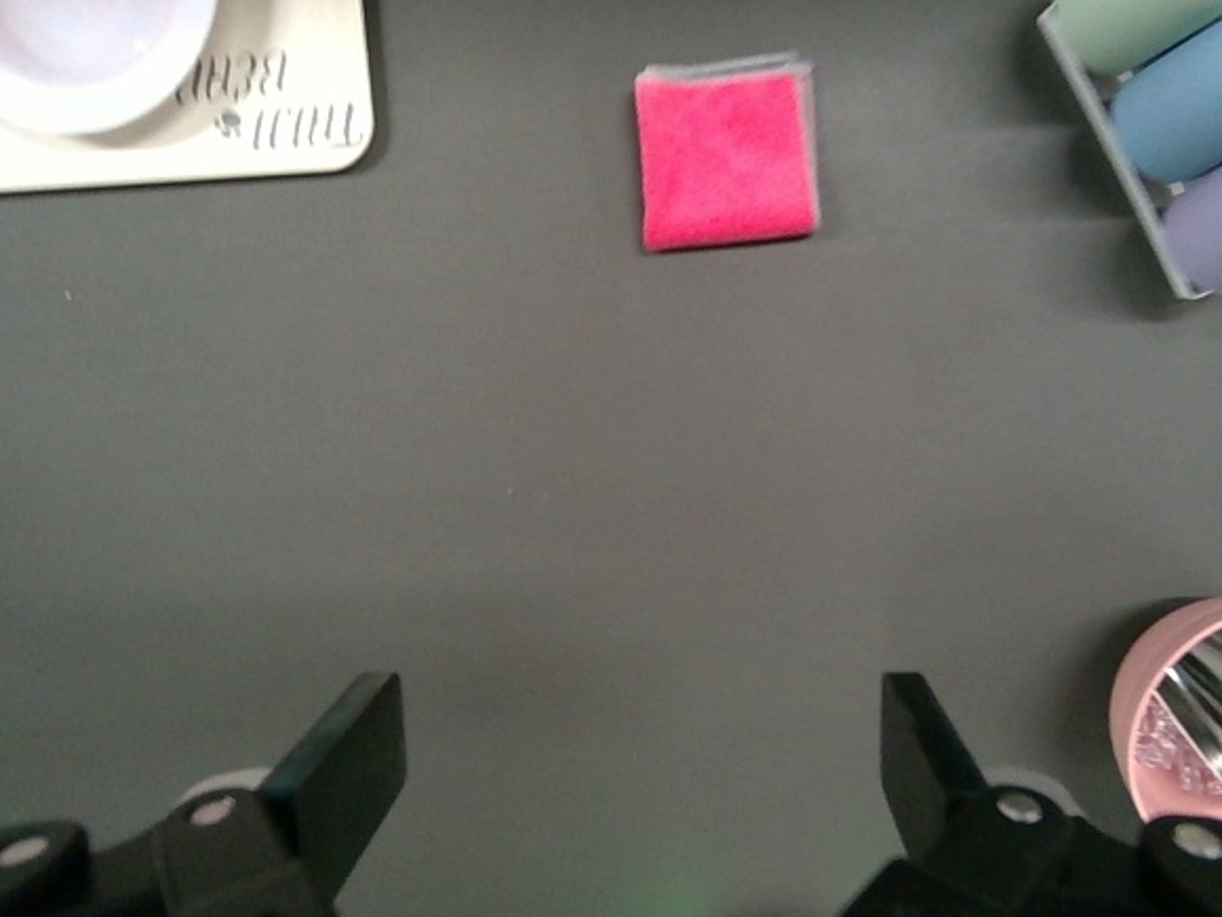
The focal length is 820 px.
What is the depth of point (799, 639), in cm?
61.1
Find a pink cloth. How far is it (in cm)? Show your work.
Position in the image: (723, 127)
Endpoints: (722, 63), (732, 244)
Size in the image = sqrt((732 - 722)^2 + (244 - 63)^2) = 181 px
Actual size ≈ 12.4 cm
Distance = focal length * actual size / size in the image = 820 * 12.4 / 181 = 56.2 cm
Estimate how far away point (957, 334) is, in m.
0.580
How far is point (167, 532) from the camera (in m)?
0.612
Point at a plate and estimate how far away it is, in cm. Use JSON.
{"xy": [100, 43], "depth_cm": 57.5}
